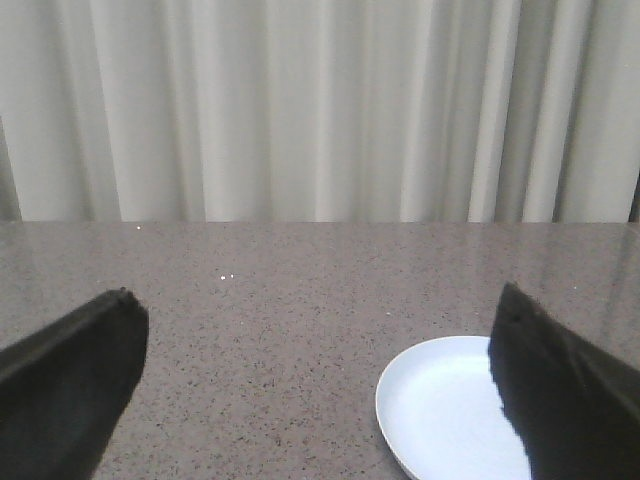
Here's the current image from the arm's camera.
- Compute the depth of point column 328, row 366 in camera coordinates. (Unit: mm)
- 446 mm
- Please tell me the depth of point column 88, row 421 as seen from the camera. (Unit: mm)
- 80 mm
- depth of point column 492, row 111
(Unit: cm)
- 69.9 cm
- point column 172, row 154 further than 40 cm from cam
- yes
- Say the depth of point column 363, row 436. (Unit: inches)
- 14.6 in
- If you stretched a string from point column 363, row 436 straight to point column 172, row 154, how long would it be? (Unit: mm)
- 538 mm
